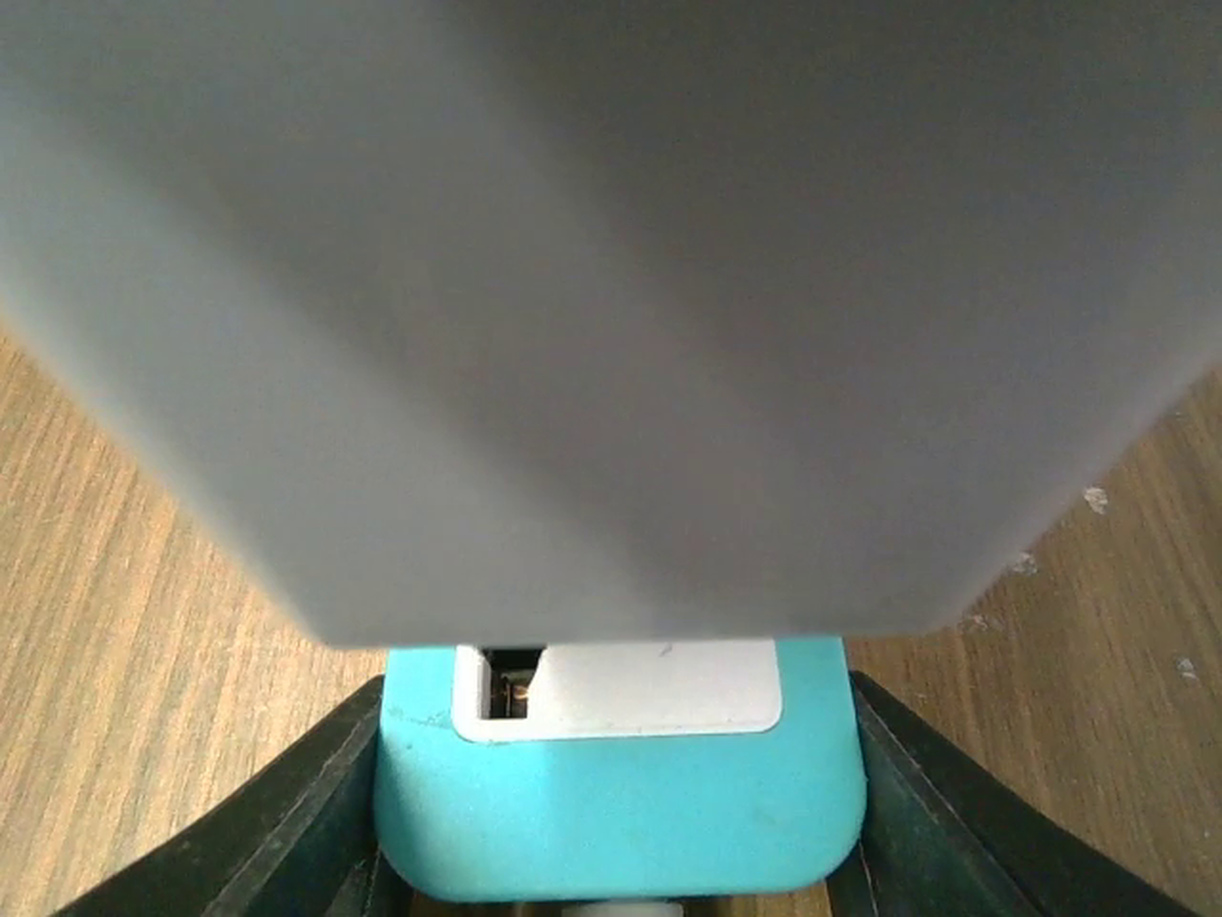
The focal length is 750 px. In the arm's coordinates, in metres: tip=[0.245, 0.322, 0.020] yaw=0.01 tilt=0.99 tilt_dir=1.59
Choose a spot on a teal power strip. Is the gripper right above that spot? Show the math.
Teal power strip: at (673, 816)
Spot straight below the gripper: (617, 718)
Offset right in the picture ≈ 0.005 m
Offset up in the picture ≈ -0.013 m
Picture right, in the arm's axes = (cos(yaw), sin(yaw)) = (cos(0.01), sin(0.01)) = (1.000, 0.010)
Picture up, in the arm's axes = (-sin(yaw), cos(yaw)) = (-0.010, 1.000)
Move = offset right * picture right + offset up * picture up = 0.005 * (1.000, 0.010) + (-0.013) * (-0.010, 1.000) = (0.005, -0.013) m
New position = tip + move = (0.245, 0.322) + (0.005, -0.013) = (0.250, 0.309) m
Length of the move = sqrt(0.005^2 + (-0.013)^2) = 0.014 m
Lined up (within 0.02 m)? 0.014 < 0.02, so yes
